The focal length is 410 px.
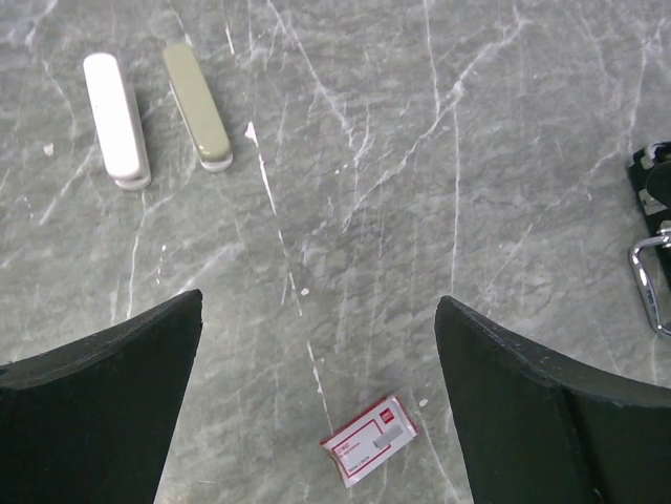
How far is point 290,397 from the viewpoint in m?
0.343

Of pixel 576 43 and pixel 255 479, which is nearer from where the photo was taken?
pixel 255 479

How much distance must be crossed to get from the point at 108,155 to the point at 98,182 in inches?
1.77

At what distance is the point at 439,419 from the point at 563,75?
1.374ft

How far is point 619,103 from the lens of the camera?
0.487 metres

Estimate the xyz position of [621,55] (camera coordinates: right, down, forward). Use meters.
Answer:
(0.358, -0.249, 0.507)

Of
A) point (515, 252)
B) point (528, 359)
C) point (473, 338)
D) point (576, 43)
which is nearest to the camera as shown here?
point (528, 359)

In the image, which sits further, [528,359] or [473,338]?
[473,338]

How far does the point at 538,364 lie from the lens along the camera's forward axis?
85 millimetres

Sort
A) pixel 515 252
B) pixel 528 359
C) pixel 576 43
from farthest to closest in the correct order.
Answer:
pixel 576 43, pixel 515 252, pixel 528 359

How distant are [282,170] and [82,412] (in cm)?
33.1

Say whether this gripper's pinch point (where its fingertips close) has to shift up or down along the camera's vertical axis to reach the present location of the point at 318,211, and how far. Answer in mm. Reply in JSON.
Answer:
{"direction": "up", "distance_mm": 58}

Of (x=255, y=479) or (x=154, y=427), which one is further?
(x=255, y=479)

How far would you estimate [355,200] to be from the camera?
1.301 ft

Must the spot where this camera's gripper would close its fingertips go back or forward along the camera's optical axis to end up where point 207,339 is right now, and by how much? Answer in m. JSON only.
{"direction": "forward", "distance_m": 0.194}

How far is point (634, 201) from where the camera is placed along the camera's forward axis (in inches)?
17.91

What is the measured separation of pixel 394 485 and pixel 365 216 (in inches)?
9.28

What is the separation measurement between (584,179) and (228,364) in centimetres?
42.0

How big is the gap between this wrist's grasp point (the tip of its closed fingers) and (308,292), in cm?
21.9

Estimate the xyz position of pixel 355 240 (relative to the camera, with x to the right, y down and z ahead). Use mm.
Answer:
(20, -13, 387)

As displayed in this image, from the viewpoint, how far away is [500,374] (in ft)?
0.302

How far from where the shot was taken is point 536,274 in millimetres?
411

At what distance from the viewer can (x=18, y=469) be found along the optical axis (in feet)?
0.214

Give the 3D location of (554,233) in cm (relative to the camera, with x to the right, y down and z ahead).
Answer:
(23.0, -2.2, 42.6)

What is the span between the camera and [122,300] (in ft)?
1.111

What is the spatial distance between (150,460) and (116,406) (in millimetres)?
27

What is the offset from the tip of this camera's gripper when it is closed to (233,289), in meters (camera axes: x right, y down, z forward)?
(-0.082, 0.012, 0.207)
